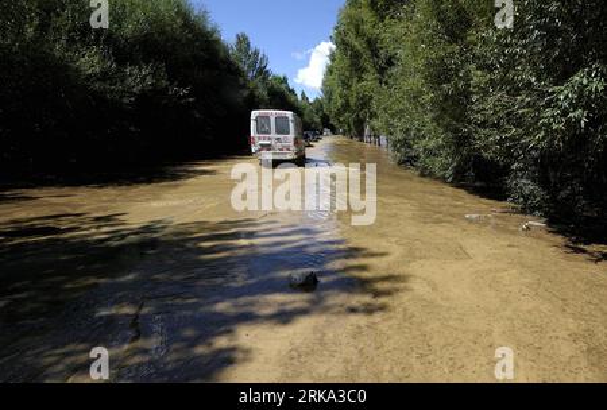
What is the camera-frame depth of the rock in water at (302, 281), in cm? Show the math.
Edge pixels: (289, 283), (319, 279)
Real size across the view: about 35.3 cm
Apparent size = sqrt((319 - 289)^2 + (283 - 279)^2) = 30 px
Focal length: about 500 px
Distance = focal length * real size / apparent size = 500 * 35.3 / 30 = 588.3 cm
